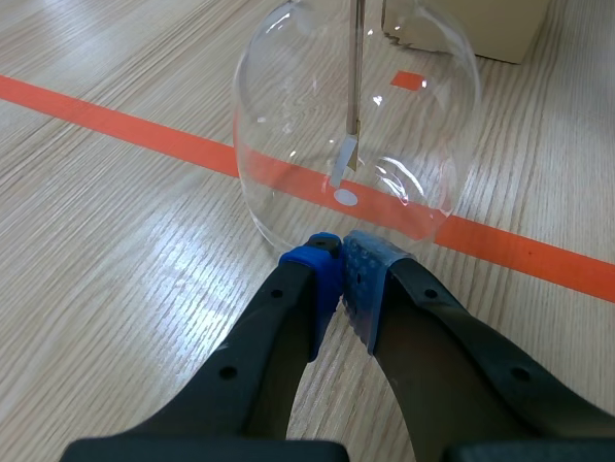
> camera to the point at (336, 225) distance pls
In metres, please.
0.191 metres
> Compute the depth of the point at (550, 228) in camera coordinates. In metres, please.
0.187 metres
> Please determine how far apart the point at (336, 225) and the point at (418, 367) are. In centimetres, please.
9.5 centimetres
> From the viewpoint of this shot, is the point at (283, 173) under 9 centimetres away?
no
